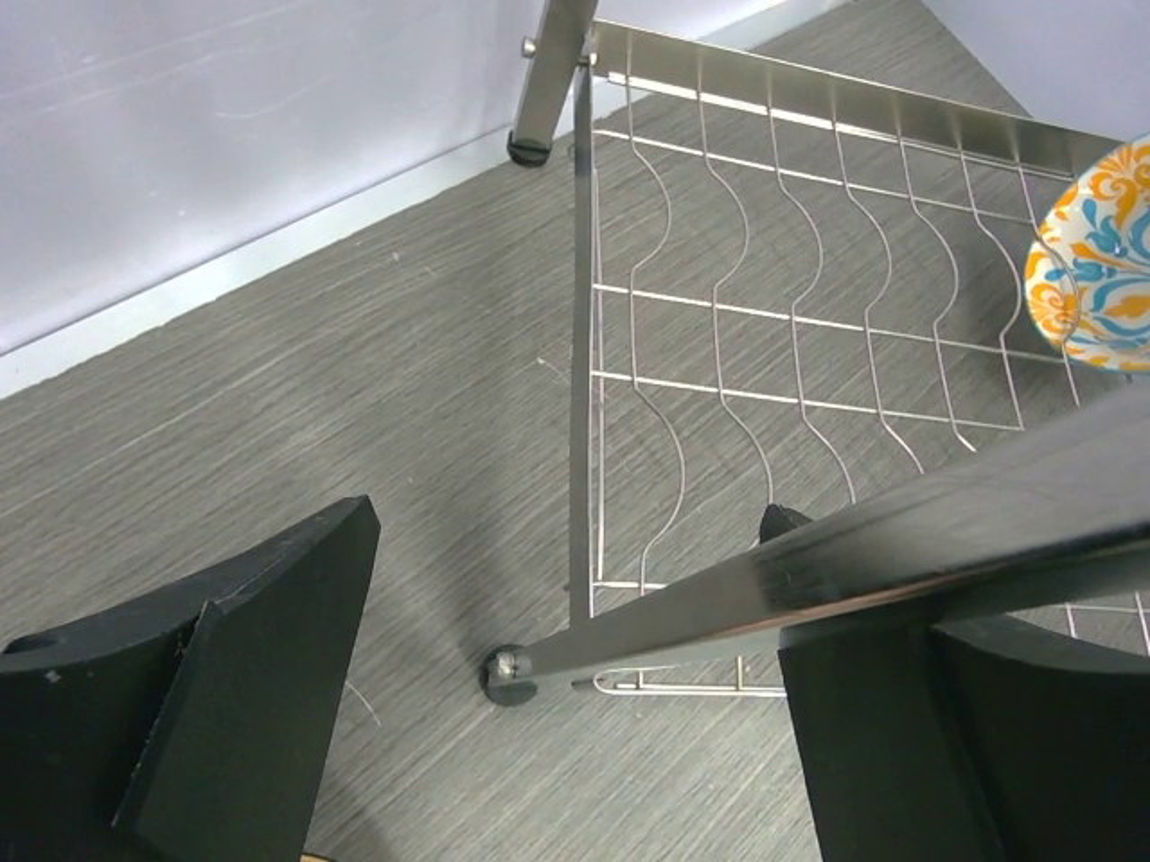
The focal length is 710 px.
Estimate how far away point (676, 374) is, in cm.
34.4
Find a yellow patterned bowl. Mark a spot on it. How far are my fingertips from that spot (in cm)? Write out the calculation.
Where the fingertips would meet: at (564, 514), depth ≈ 14.9 cm
Yellow patterned bowl: at (1088, 268), depth ≈ 36.8 cm
Ahead = object depth − fingertip depth = 36.8 − 14.9 = 21.9 cm
Right of the fingertips ≈ 27.3 cm
Down from the fingertips ≈ -10.5 cm
Total distance = √(ahead² + right² + down²) = √(21.9² + 27.3² + (-10.5)²) = 36.5 cm
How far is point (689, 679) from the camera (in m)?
0.295
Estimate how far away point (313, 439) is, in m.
0.292
